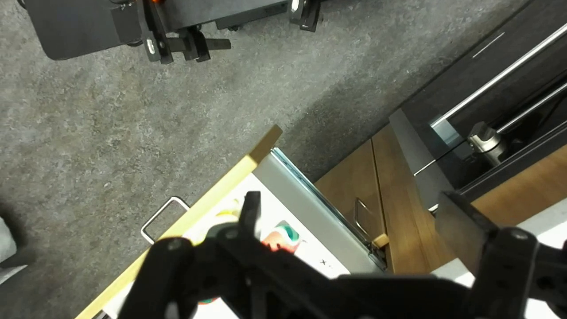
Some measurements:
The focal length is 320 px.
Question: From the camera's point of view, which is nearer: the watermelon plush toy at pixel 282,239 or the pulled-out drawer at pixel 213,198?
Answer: pulled-out drawer

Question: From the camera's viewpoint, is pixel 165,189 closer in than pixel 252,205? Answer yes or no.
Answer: no

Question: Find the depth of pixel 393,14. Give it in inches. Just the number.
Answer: 40.8

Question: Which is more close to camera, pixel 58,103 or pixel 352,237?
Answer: pixel 352,237

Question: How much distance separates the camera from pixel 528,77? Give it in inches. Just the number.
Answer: 19.1

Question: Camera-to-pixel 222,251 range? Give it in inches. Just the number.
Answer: 4.3

